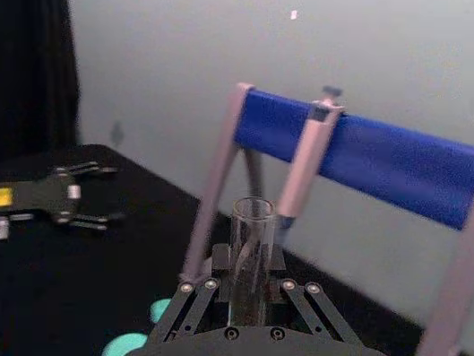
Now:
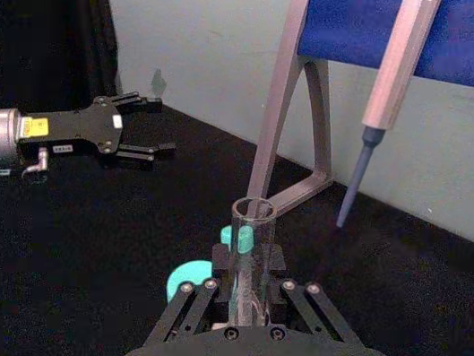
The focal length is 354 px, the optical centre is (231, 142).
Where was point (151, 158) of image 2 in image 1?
[102, 227]
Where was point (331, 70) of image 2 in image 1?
hidden
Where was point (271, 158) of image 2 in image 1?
[209, 226]
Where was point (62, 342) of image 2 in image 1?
out of view
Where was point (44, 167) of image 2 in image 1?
[4, 236]
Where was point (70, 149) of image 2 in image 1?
[27, 217]
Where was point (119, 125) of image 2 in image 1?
[75, 196]
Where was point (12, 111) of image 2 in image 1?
out of view
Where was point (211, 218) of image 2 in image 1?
[155, 276]
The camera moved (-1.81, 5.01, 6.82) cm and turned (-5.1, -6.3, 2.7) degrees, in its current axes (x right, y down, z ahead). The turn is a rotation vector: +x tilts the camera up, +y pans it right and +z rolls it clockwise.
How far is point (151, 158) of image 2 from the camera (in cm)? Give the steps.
Same point in image 1: (102, 227)
Lens distortion: small
With the camera's turn undone = (102, 227) rotated by (5.1, 6.3, -2.7) degrees = (150, 197)
Shift in y = 197 - 158 = 39 px
Pixels from centre = 197 - 142 = 55 px
Depth = (focal length × move down - pixels from centre × move ahead) / shift = (354 × 5.01 - 55 × 6.82) / 39 = (1773.54 - 375.1) / 39 = 1398.44 / 39 = 35.9 cm
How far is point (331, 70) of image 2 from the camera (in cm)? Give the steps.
Same point in image 1: hidden, so can't triangulate
Depth ≈ 49.0 cm
